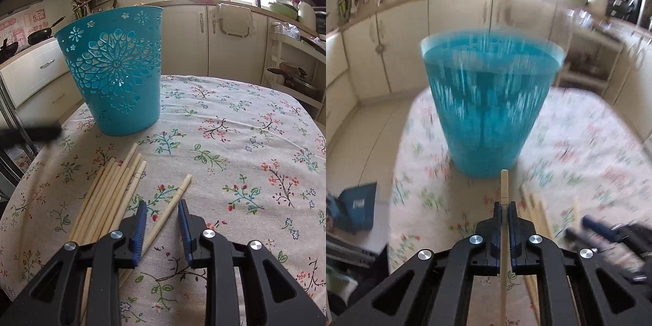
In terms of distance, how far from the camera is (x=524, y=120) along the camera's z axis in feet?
0.476

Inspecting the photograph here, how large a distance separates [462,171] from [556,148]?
157mm

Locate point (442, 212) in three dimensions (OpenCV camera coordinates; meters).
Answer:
(-0.057, 0.059, 0.186)

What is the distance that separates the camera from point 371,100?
105.2 cm

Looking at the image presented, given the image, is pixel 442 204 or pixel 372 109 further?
pixel 372 109

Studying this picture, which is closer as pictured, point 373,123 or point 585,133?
point 585,133

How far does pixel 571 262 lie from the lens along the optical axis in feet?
0.202

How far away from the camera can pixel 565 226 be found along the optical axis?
180 mm

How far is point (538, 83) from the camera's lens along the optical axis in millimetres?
111

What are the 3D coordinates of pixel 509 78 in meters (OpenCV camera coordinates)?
(0.013, -0.056, 0.100)

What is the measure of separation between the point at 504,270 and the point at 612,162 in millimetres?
270

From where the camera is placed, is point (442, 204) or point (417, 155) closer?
point (442, 204)

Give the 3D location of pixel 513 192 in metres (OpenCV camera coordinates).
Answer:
(0.032, 0.038, 0.209)

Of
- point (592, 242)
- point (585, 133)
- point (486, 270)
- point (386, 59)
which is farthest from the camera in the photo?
point (386, 59)

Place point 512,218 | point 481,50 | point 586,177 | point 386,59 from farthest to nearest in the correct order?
point 386,59
point 586,177
point 481,50
point 512,218

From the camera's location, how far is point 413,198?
0.194 meters

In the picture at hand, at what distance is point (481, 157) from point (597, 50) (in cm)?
117.6

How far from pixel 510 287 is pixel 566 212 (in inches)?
4.64

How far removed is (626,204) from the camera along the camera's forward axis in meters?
0.191

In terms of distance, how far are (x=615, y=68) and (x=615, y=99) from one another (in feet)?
0.674

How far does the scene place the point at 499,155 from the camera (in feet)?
0.592

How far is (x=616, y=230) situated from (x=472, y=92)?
0.664 feet

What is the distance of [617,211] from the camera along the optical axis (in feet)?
0.611
